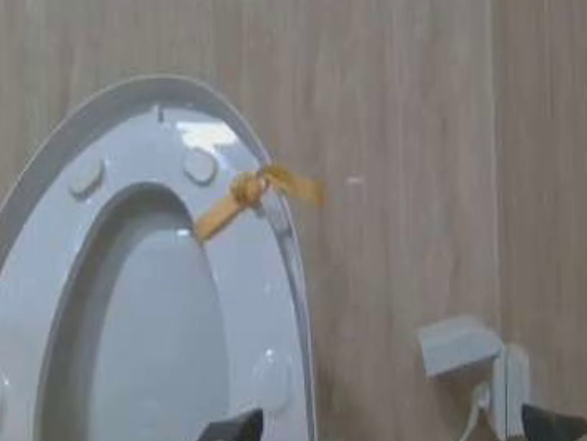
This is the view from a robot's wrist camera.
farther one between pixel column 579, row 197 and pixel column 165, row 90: pixel column 165, row 90
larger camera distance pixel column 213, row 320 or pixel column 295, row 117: pixel column 295, row 117
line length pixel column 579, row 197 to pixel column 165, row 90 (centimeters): 48.0
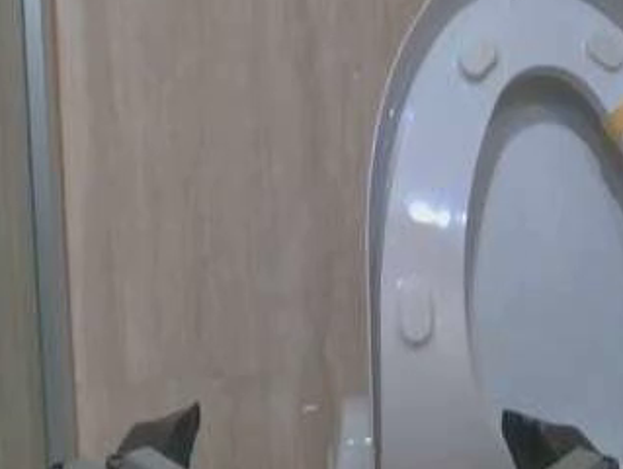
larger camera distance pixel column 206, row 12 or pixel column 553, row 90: pixel column 206, row 12
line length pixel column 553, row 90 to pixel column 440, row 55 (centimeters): 11.9
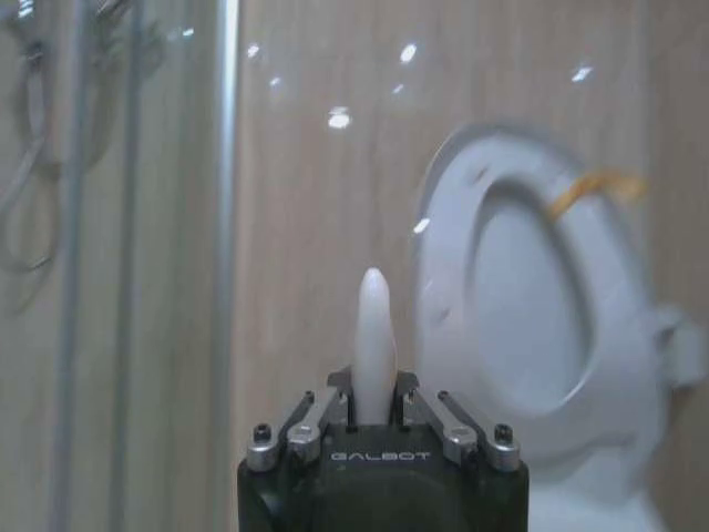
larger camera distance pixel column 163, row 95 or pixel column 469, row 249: pixel column 163, row 95
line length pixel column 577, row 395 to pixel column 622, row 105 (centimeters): 70.8
